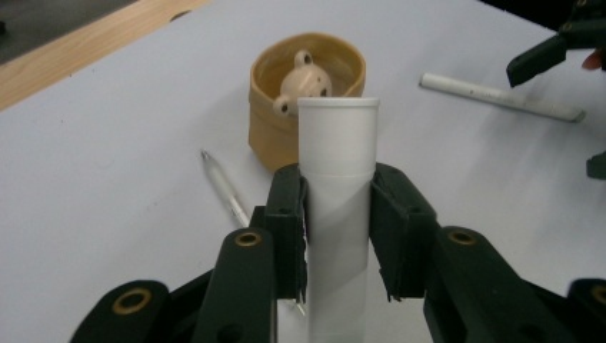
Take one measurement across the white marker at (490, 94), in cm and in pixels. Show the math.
True size ≈ 14.6 cm
Edge pixels: (421, 78), (583, 117)
Size in pixels = √((583 − 421)² + (117 − 78)²) = 167 px
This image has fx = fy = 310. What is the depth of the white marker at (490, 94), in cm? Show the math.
Depth = focal length × true size / size in pixels = 310 × 14.6 / 167 = 27.1 cm
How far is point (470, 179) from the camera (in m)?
0.247
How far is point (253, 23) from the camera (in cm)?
34.7
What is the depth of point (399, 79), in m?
0.306
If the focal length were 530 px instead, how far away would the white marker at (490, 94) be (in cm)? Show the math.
Depth = focal length × true size / size in pixels = 530 × 14.6 / 167 = 46.3 cm
